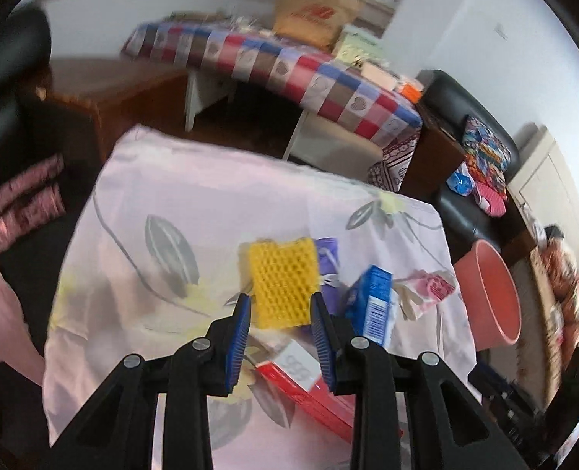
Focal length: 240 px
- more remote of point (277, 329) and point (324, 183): Point (324, 183)
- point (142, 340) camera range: 0.15 meters
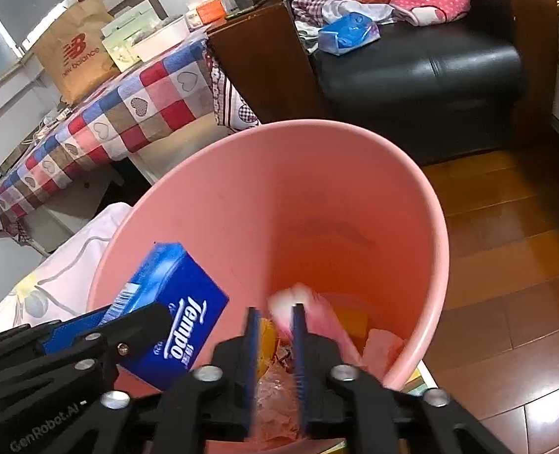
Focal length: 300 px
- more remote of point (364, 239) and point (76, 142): Point (76, 142)
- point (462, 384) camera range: 0.45 meters
